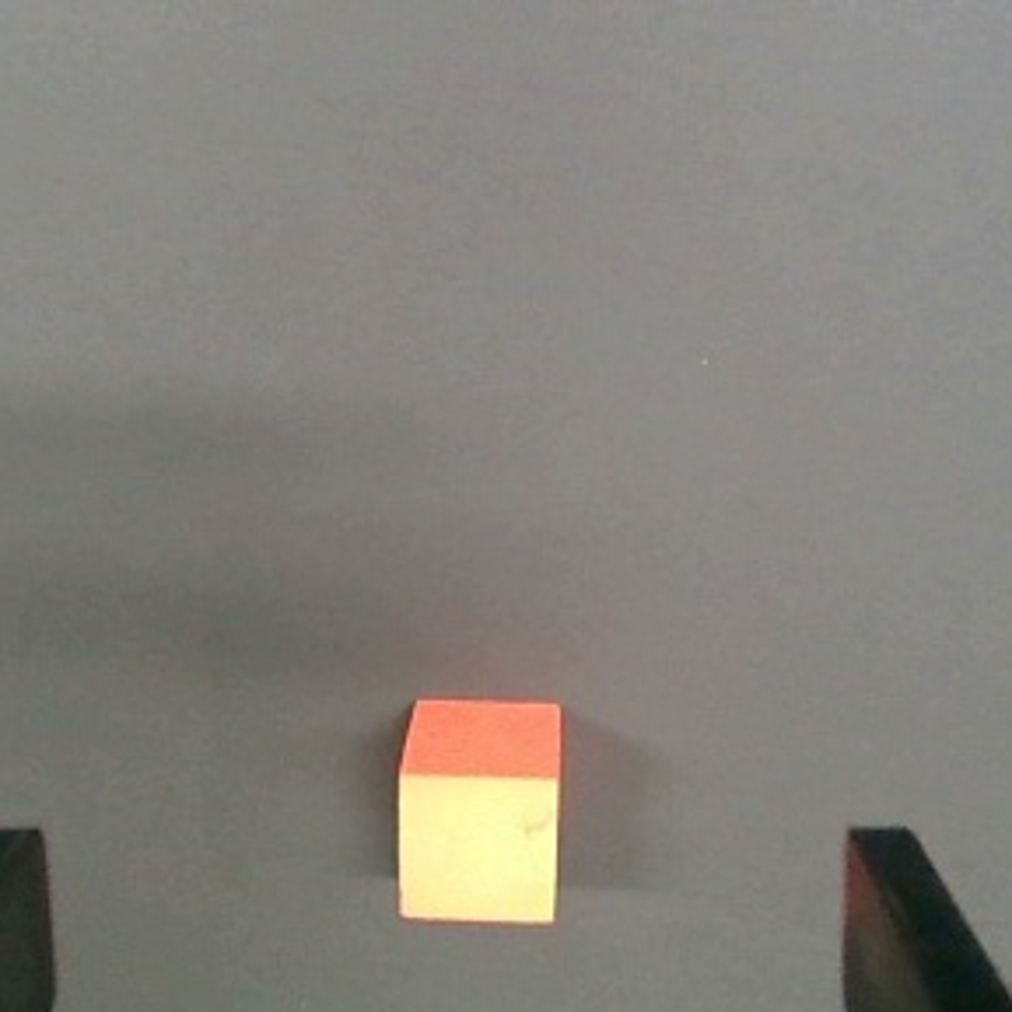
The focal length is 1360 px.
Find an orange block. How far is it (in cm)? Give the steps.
Position in the image: (481, 768)
Endpoints: (475, 918), (483, 701)
Size in the image = √((483 − 475)² + (918 − 701)²) = 217 px
True size ≈ 8.3 cm
Depth = focal length × true size / size in the image = 1360 × 8.3 / 217 = 52.0 cm
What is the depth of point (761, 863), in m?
0.577
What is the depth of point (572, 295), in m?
0.520
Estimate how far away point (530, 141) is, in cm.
50.6
